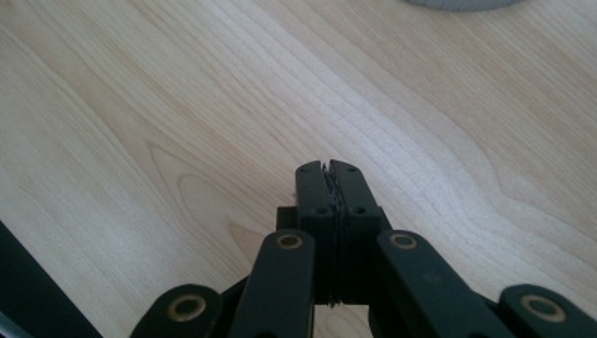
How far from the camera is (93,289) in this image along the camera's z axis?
0.195 m

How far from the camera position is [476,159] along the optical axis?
0.620 ft

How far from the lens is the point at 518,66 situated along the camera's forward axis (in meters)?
0.193

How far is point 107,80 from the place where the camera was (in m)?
0.209

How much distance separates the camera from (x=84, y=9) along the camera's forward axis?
0.704ft

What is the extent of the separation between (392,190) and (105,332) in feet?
0.622

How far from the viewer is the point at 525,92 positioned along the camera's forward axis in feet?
0.626

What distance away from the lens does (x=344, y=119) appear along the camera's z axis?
19.6 centimetres

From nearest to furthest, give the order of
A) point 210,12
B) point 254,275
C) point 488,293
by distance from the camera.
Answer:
1. point 254,275
2. point 488,293
3. point 210,12

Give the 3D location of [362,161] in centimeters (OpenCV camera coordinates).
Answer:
(3.8, -0.4, 19.3)

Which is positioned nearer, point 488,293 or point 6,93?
point 488,293

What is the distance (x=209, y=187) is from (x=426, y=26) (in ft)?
0.540

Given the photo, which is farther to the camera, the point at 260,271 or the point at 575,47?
the point at 575,47

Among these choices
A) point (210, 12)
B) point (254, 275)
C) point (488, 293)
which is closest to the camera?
point (254, 275)

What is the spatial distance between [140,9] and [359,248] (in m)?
0.216

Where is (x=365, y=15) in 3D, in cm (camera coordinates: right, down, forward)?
(4.1, -9.5, 20.1)

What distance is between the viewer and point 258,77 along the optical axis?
0.202m

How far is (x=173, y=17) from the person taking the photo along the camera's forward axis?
0.210 m

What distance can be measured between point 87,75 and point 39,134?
0.159ft

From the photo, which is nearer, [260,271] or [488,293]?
[260,271]

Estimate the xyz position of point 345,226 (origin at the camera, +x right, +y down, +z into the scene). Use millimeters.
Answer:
(12, 14, 83)

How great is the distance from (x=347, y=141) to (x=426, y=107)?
5.1cm

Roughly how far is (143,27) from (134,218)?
0.123m
